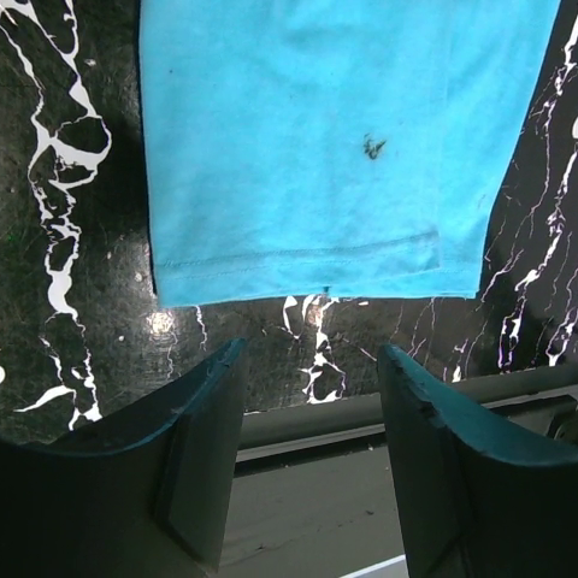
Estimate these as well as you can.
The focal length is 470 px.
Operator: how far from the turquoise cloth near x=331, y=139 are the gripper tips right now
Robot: Close to 4.3 inches.
